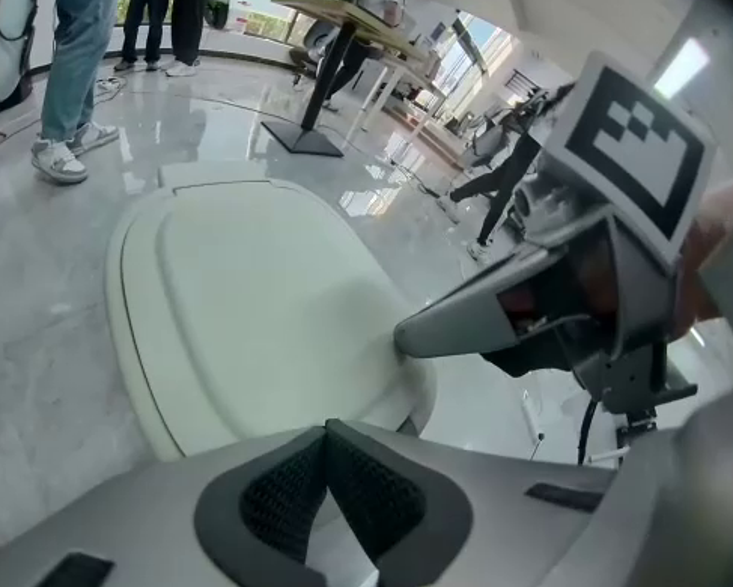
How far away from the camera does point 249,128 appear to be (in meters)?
0.992

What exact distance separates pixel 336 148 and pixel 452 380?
137.9 cm

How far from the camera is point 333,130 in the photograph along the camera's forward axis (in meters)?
1.544

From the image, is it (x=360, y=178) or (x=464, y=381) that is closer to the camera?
(x=464, y=381)

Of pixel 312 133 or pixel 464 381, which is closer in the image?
pixel 464 381

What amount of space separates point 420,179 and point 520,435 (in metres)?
1.888

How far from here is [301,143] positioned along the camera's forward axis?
110.1 cm

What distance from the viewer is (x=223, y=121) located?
924 millimetres

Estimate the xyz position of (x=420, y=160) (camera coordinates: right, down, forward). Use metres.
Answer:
(0.619, -1.440, 2.332)

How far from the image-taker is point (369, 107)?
9.272 feet

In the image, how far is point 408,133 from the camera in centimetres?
314.5

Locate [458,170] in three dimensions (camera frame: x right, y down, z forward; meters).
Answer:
(1.517, -1.971, 3.452)

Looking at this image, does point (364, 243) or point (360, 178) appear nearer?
point (364, 243)

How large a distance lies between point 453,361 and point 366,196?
886 mm

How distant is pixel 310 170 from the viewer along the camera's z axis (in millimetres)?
1019

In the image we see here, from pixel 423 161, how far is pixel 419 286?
2.059 metres

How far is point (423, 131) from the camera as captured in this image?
3624mm
